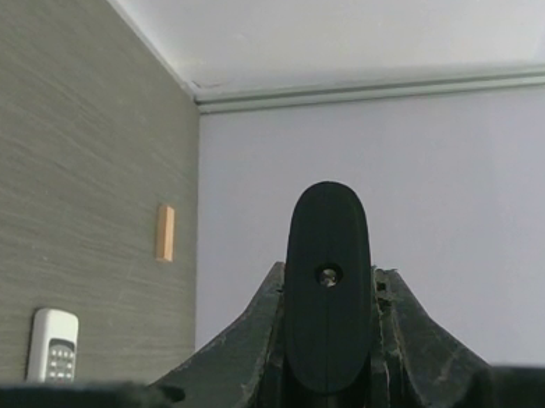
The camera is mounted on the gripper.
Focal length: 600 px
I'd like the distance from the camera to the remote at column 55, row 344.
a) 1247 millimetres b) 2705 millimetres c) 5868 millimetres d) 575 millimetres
d)

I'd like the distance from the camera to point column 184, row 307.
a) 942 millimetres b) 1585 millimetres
a)

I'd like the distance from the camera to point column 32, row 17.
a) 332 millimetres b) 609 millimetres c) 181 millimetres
b)

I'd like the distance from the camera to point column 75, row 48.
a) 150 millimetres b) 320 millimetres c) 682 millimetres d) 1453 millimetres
c)

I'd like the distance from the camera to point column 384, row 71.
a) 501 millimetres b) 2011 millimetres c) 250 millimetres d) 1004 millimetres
d)

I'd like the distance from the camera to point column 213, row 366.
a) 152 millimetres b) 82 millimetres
b)

